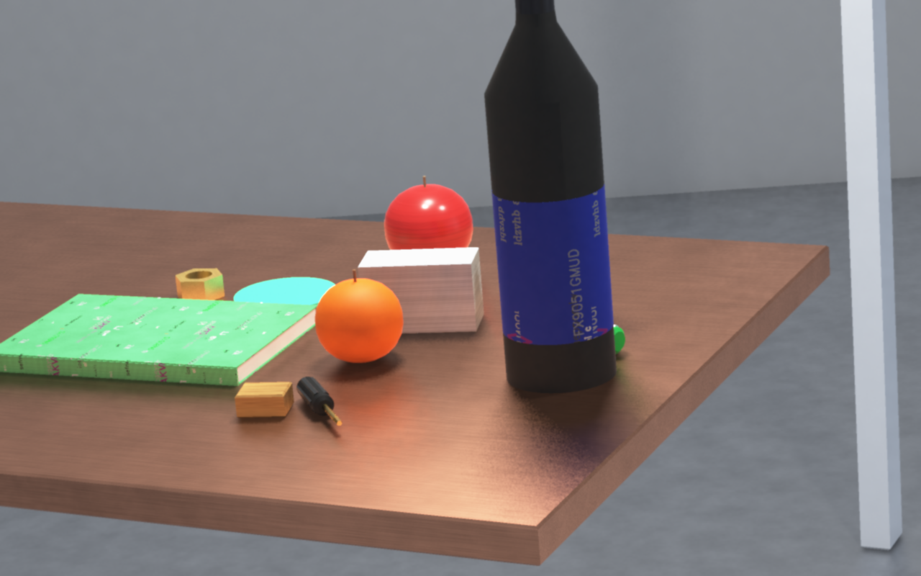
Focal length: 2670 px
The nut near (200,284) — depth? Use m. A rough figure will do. 2.4 meters.
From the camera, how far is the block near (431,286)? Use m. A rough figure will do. 2.2 meters.
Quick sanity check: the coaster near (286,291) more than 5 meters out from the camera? No.
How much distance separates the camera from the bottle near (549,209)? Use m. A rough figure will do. 2.0 meters.
